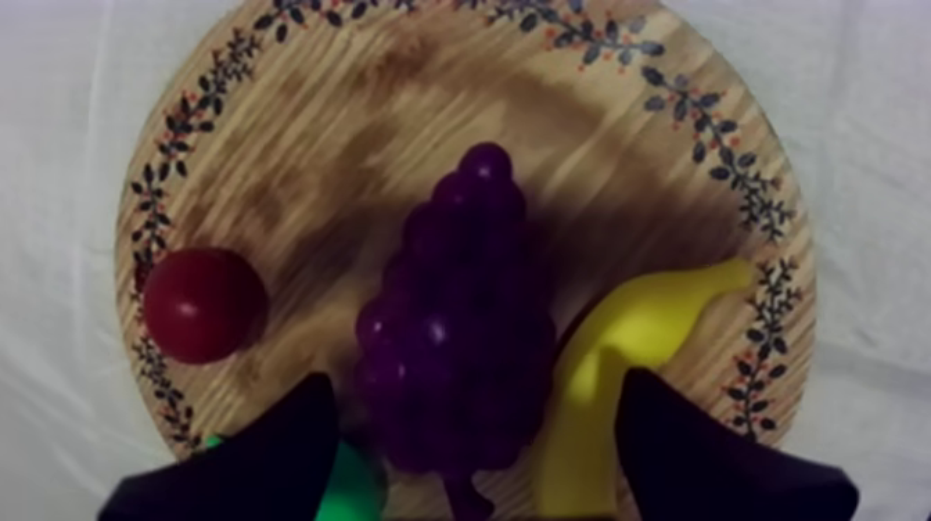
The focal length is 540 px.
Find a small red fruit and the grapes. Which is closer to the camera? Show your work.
Small red fruit: at (204, 305), depth ≈ 19.3 cm
Grapes: at (457, 333), depth ≈ 16.7 cm
Comparison: 16.7 < 19.3
Closer: grapes
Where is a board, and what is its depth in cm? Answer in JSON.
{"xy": [348, 124], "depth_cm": 21.0}
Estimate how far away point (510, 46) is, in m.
0.189
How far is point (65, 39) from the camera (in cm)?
23.0
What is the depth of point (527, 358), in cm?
17.0
